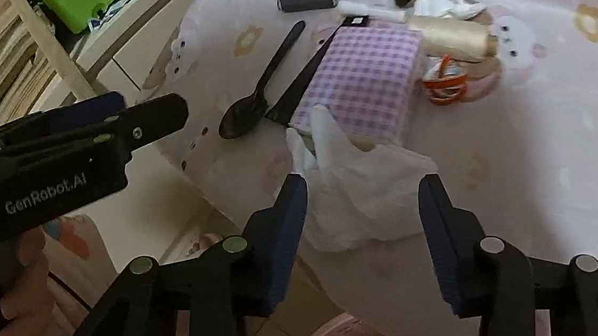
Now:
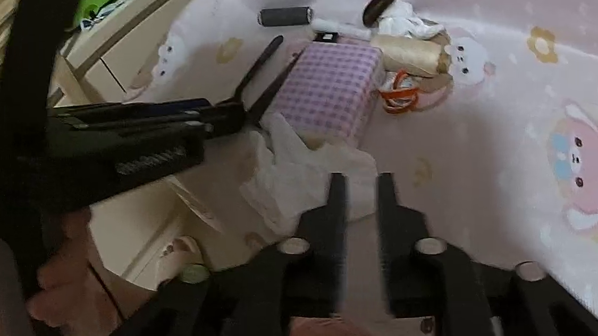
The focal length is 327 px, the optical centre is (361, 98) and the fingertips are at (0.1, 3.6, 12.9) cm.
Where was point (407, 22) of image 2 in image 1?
[446, 0]
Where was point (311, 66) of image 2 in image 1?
[344, 55]
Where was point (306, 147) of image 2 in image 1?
[357, 149]
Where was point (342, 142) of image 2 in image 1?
[388, 142]
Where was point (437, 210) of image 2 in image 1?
[496, 211]
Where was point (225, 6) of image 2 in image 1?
out of view
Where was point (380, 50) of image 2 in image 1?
[421, 33]
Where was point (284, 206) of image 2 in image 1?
[325, 217]
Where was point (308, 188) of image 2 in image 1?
[353, 199]
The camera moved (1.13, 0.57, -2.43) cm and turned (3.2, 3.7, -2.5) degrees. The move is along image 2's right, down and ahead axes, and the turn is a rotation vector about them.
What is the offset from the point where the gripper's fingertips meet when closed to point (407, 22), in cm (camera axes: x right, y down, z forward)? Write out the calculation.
Match in image 1: (446, 0)
Lens distortion: too large to triangulate
Depth by eye ≈ 23.5 cm
Right of the camera ≈ 3.4 cm
Down from the camera ≈ -5.7 cm
From the fingertips = (right, down, depth) - fingertips = (3.4, -5.7, 23.5) - (0.1, 3.6, 12.9) = (3.3, -9.3, 10.6) cm
Between the fingers? no
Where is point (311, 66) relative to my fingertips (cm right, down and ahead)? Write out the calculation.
Match in image 1: (344, 55)
Lens distortion: too large to triangulate
Depth by eye ≈ 19.8 cm
Right of the camera = (x - centre x) · depth / focal length = (311 - 361) · 19.8 / 327 = -3.0 cm
Down from the camera = (y - centre y) · depth / focal length = (66 - 98) · 19.8 / 327 = -1.9 cm
From the fingertips = (right, down, depth) - fingertips = (-3.0, -1.9, 19.8) - (0.1, 3.6, 12.9) = (-3.1, -5.5, 6.9) cm
Between the fingers? no
